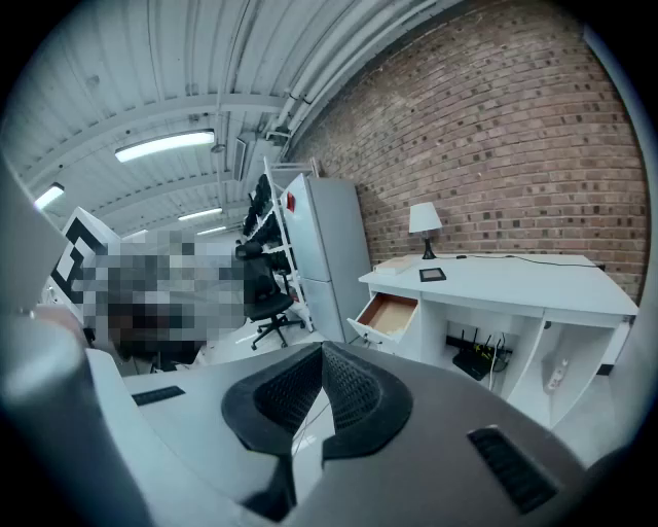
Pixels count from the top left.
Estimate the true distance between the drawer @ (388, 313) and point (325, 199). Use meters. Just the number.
0.951
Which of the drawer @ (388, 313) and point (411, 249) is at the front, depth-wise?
drawer @ (388, 313)
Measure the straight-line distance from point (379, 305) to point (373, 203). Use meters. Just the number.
0.916
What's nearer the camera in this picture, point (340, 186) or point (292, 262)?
point (340, 186)
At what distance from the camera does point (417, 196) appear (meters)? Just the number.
1.010
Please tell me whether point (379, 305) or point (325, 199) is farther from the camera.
point (325, 199)
